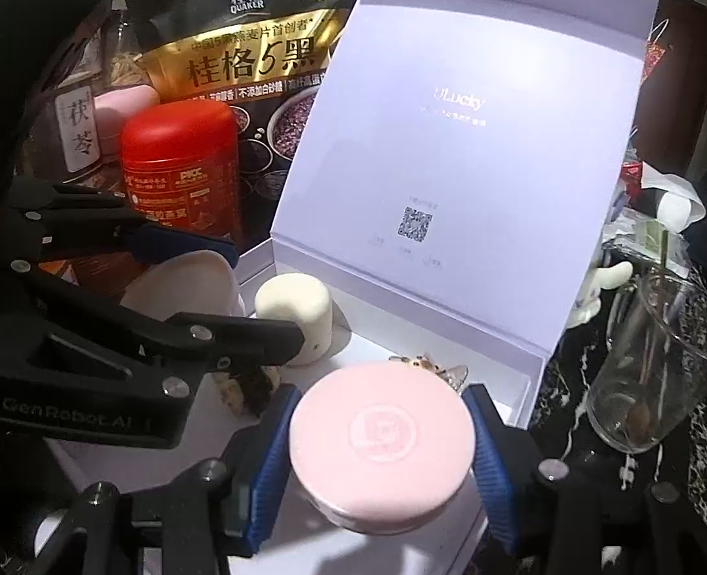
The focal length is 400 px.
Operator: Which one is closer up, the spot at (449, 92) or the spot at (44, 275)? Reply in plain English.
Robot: The spot at (44, 275).
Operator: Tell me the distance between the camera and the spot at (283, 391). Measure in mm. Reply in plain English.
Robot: Roughly 114 mm from the viewpoint.
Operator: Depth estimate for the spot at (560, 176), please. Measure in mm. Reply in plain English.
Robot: I'd estimate 207 mm.
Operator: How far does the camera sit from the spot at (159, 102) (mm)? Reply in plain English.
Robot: That's 329 mm.
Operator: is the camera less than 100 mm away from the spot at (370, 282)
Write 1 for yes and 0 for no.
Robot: 0
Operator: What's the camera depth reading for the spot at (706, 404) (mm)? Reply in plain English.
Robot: I'd say 246 mm.
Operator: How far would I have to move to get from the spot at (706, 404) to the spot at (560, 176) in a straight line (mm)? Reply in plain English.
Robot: ~272 mm
